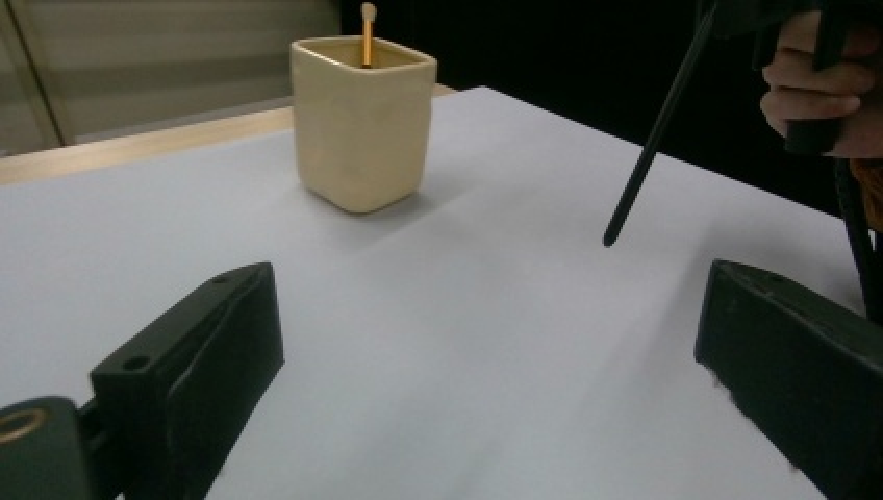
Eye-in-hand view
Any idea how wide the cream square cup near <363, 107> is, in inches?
3.8 inches.
